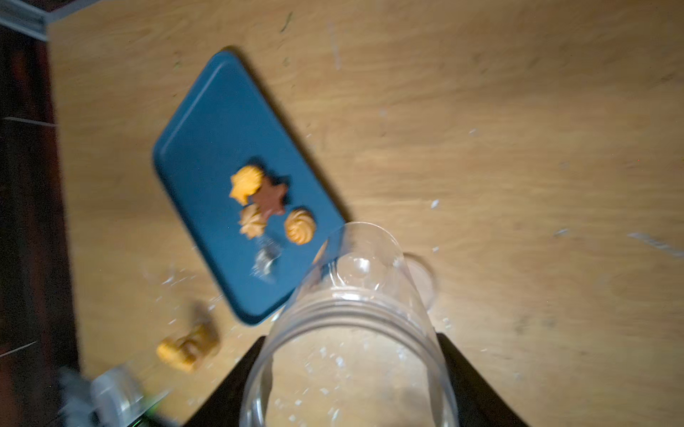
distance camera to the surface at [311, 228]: 29cm
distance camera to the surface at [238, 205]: 34cm
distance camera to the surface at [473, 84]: 23cm
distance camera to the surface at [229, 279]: 36cm
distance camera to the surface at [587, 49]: 20cm
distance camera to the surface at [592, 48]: 20cm
